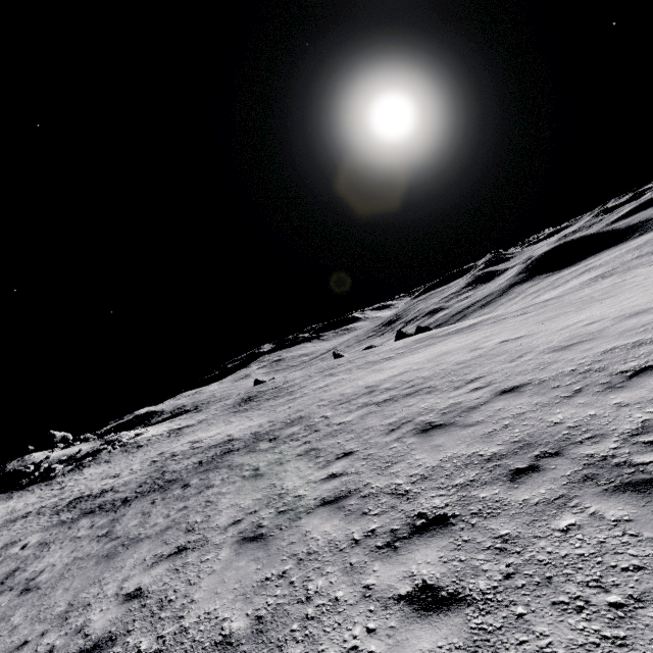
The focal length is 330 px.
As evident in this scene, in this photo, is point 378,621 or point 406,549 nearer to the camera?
point 378,621

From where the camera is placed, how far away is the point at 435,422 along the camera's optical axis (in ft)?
23.6

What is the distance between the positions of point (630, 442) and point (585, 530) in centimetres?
147

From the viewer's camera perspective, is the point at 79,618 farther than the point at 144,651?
Yes

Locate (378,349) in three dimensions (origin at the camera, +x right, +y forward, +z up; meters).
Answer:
(5.50, 34.84, -2.45)

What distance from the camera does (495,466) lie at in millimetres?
4508

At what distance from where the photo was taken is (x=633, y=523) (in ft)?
8.96

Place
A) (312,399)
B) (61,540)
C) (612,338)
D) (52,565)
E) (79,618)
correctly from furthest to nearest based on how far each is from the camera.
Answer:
(312,399)
(61,540)
(52,565)
(612,338)
(79,618)

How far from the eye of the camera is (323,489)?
21.5ft

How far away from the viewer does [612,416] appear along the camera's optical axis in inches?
169

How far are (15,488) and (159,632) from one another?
1764 inches

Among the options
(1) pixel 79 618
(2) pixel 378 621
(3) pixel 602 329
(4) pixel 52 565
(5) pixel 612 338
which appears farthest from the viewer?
(4) pixel 52 565

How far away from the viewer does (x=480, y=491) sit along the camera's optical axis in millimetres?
4148

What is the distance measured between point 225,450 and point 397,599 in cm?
1485

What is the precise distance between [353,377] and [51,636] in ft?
59.0

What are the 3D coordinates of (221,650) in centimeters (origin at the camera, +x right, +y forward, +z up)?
(-115, 360, -357)

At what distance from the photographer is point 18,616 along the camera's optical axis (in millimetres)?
7461

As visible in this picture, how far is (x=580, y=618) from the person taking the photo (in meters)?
2.24

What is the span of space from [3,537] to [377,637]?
2486cm

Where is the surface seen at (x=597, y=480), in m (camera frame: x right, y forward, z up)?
(2.82, 3.40, -1.60)

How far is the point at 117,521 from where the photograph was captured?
11.9 metres

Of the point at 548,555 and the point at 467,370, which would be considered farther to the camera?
the point at 467,370

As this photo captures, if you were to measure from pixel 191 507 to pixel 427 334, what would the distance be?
2605cm
